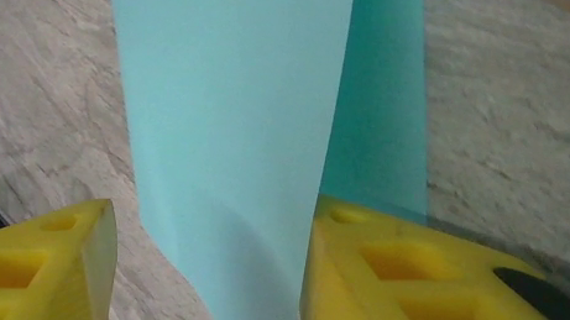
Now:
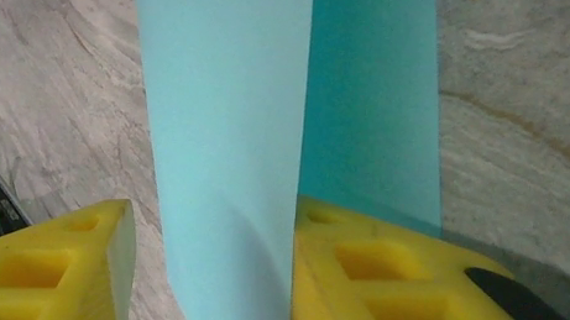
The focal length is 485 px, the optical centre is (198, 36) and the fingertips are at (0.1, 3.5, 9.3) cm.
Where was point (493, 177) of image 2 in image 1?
[486, 45]
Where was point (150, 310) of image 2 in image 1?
[121, 268]
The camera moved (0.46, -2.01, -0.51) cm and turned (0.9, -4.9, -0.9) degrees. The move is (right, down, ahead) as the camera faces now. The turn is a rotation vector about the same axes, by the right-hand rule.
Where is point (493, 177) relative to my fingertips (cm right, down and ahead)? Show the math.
In image 1: (486, 45)
Lens distortion: small
With the camera's turn undone = (486, 45) rotated by (-0.9, 4.9, 0.9) degrees = (545, 58)
Shift in y = 58 - 177 = -119 px
Pixels from centre = 58 - 36 = 22 px
Depth = (focal length * move down - pixels from centre * move ahead) / shift = (485 * (-2.01) - 22 * (-0.51)) / (-119) = (-974.85 - (-11.22)) / (-119) = -963.63 / (-119) = 8.1 cm
Right of the camera = (x - centre x) * depth / focal length = (493 - 198) * 8.1 / 485 = 4.9 cm
Down from the camera = (y - centre y) * depth / focal length = (177 - 36) * 8.1 / 485 = 2.4 cm
From the fingertips = (right, down, depth) - fingertips = (4.9, 2.4, 8.1) - (0.1, 3.5, 9.3) = (4.8, -1.1, -1.2) cm
Is that point where the fingertips would close? maybe
